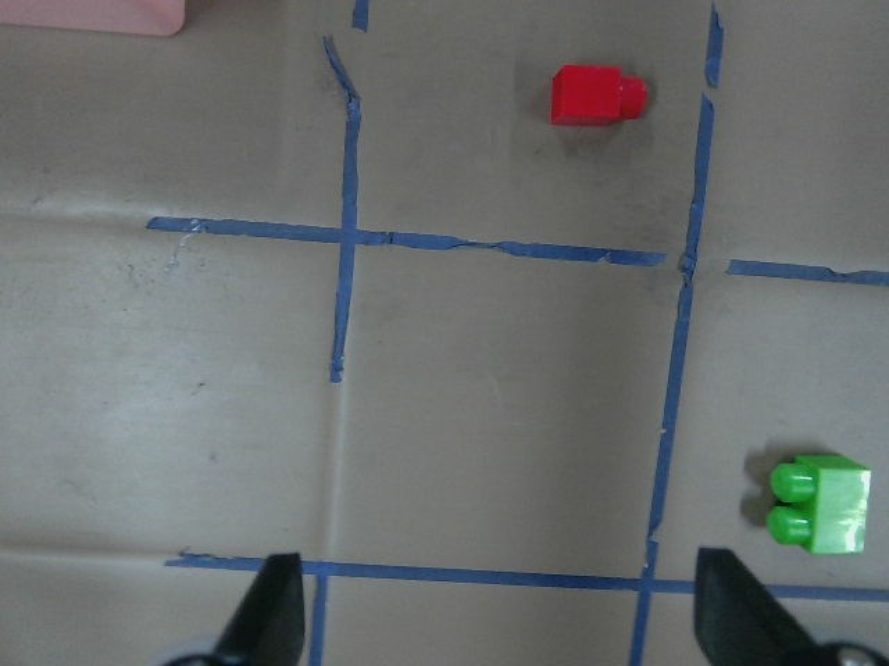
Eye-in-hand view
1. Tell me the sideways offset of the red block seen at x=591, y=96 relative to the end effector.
7.4 cm right.
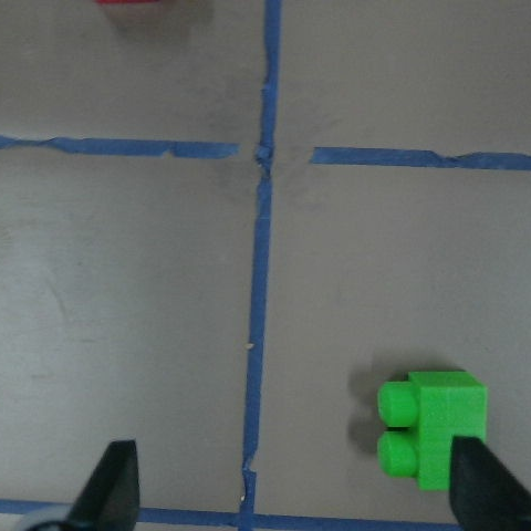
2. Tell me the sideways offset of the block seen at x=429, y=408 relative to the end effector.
8.7 cm right.
